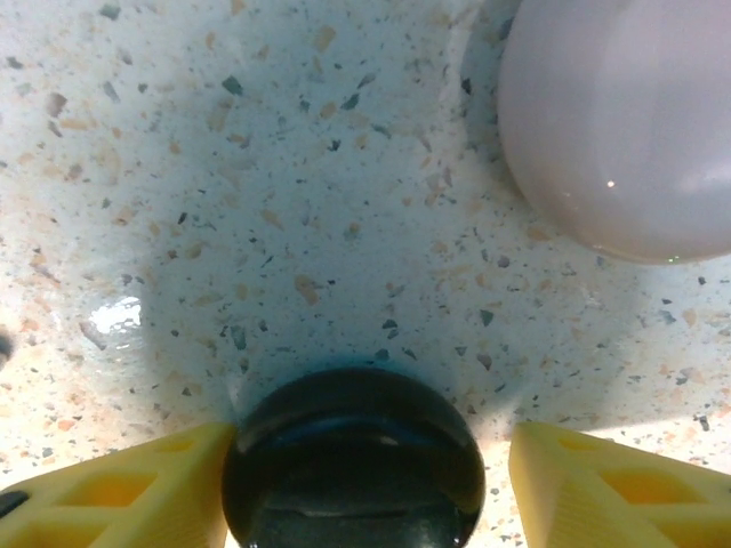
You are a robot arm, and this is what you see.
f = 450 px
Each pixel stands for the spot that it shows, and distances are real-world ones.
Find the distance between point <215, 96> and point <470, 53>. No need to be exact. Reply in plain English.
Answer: A straight line from point <215, 96> to point <470, 53> would be 4 cm long.
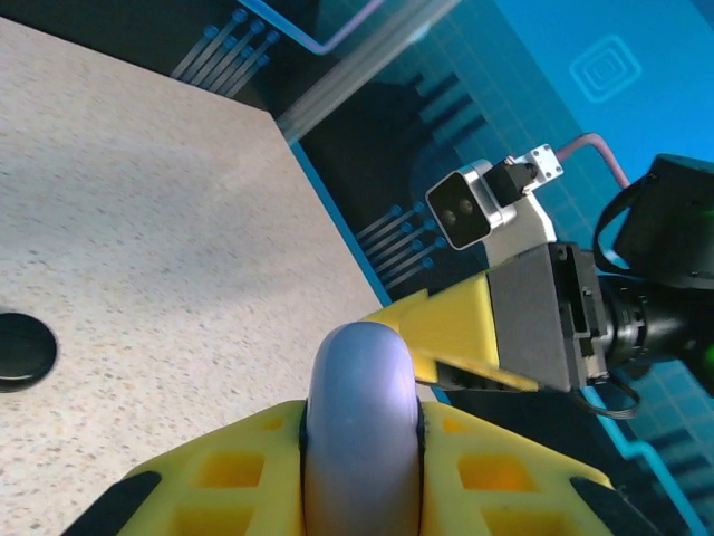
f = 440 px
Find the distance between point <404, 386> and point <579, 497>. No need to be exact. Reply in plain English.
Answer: A straight line from point <404, 386> to point <579, 497> would be 3 cm long.
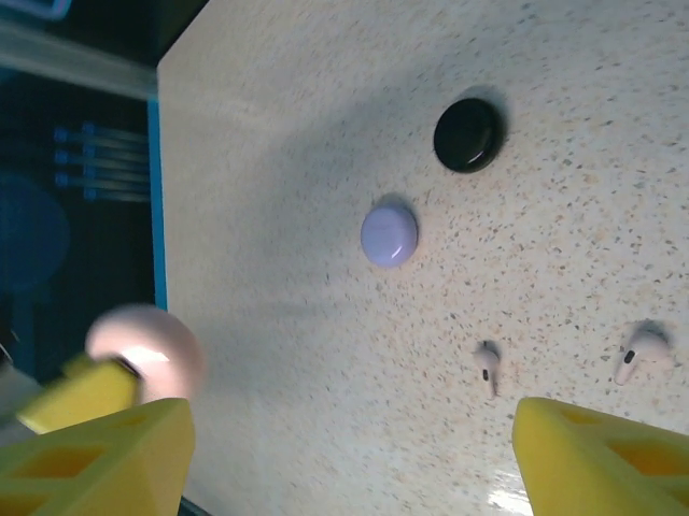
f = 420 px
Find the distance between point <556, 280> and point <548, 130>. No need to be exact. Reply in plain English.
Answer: A straight line from point <556, 280> to point <548, 130> would be 9 cm long.
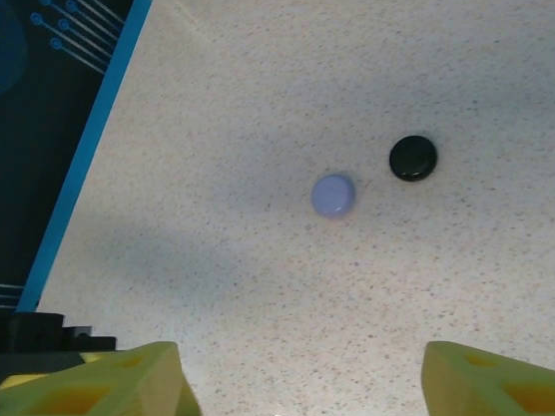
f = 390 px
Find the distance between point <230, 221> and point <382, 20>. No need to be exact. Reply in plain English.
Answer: A straight line from point <230, 221> to point <382, 20> would be 32 cm long.
